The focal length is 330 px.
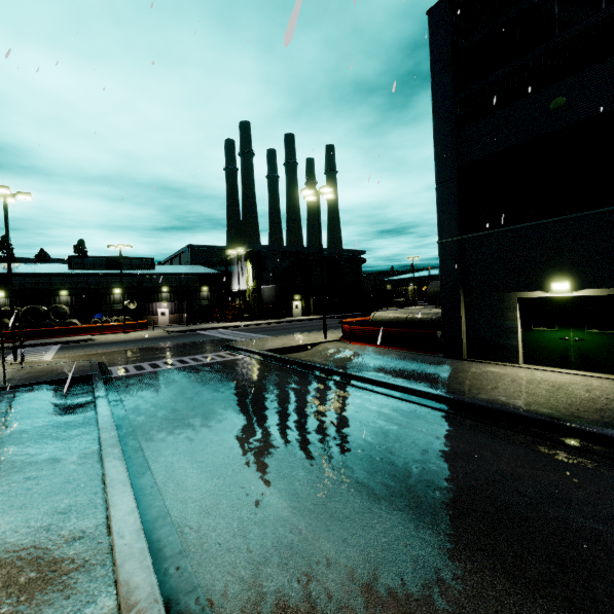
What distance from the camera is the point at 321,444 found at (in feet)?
22.5

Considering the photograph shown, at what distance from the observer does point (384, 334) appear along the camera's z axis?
57.7 feet

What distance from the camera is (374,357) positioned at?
15.9 m

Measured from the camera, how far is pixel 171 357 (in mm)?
19238

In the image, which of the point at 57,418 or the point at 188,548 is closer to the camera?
the point at 188,548

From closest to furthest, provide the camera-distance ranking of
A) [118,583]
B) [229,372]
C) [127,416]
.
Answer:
[118,583], [127,416], [229,372]

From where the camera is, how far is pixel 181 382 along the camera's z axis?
1295 centimetres

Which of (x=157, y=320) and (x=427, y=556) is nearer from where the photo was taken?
(x=427, y=556)

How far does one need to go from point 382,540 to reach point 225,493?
98.6 inches

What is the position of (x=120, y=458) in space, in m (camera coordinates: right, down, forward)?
(-3.42, 2.78, 5.99)

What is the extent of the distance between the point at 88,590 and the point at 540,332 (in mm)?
13736

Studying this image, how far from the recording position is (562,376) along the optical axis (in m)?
10.7

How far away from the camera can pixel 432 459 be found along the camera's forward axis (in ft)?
19.9

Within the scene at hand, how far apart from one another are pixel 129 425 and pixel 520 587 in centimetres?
825

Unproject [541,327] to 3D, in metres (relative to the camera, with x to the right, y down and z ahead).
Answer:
(8.33, 0.75, 11.89)

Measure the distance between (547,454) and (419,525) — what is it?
3.36 metres

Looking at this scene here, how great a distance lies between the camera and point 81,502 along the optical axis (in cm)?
531

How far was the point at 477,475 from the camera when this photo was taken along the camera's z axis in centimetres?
547

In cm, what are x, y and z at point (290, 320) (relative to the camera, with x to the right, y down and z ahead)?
(-224, 185, 4395)

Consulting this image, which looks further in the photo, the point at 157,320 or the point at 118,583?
the point at 157,320

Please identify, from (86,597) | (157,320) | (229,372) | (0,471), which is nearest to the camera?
(86,597)

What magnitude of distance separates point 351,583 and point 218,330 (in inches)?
1356

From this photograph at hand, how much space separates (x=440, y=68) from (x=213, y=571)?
17.9m
